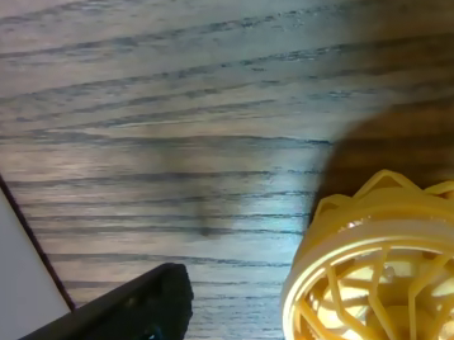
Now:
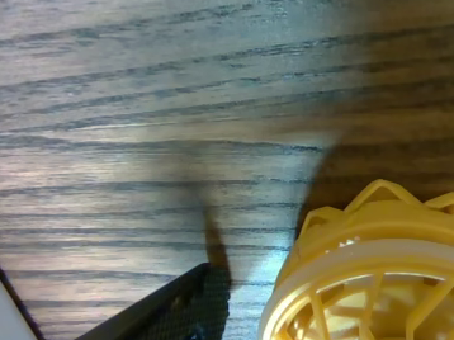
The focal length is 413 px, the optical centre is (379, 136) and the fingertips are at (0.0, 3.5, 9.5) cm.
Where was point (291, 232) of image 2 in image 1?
[304, 218]
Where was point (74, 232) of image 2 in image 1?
[110, 219]
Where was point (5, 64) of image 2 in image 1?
[55, 69]
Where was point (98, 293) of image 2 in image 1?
[130, 274]
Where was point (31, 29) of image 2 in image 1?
[78, 39]
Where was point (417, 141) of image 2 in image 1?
[417, 135]
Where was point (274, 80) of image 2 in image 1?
[291, 82]
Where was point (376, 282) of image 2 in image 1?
[382, 256]
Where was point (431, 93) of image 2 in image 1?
[429, 93]
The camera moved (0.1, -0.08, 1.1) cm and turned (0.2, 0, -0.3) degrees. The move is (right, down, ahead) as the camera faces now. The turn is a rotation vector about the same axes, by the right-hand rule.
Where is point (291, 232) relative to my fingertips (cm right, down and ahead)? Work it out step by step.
Same point in image 1: (304, 218)
Lens distortion: small
Without the rotation = (304, 218) rotated by (-0.2, 0, 0.3) degrees = (304, 219)
Disparity in x = 304 - 291 = 13 px
Pixels from centre = 304 - 379 = -75 px
Depth = (focal length * move right - pixels from centre * move ahead) / disparity = (413 * 0.1 - (-75) * 1.1) / 13 = (41.3 - (-82.5)) / 13 = 123.8 / 13 = 9.5 cm
Right of the camera = (x - centre x) * depth / focal length = (291 - 379) * 9.5 / 413 = -2.0 cm
Down from the camera = (y - centre y) * depth / focal length = (232 - 136) * 9.5 / 413 = 2.2 cm
Offset = (right, down, depth) - fingertips = (-2.0, 2.2, 9.5) - (0.0, 3.5, 9.5) = (-2.0, -1.3, 0.0) cm
Is that point where the fingertips would close? maybe
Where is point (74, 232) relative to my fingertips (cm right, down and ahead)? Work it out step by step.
Same point in image 1: (110, 219)
Lens distortion: small
Without the rotation = (110, 219) rotated by (-0.2, 0, 0.3) degrees = (109, 219)
Disparity in x = 109 - 74 = 35 px
Pixels from centre = 109 - 379 = -270 px
Depth = (focal length * move right - pixels from centre * move ahead) / disparity = (413 * 0.1 - (-270) * 1.1) / 35 = (41.3 - (-297)) / 35 = 338.3 / 35 = 9.7 cm
Right of the camera = (x - centre x) * depth / focal length = (74 - 379) * 9.7 / 413 = -7.2 cm
Down from the camera = (y - centre y) * depth / focal length = (232 - 136) * 9.7 / 413 = 2.3 cm
Offset = (right, down, depth) - fingertips = (-7.2, 2.3, 9.7) - (0.0, 3.5, 9.5) = (-7.2, -1.2, 0.2) cm
Is that point where the fingertips would close? no
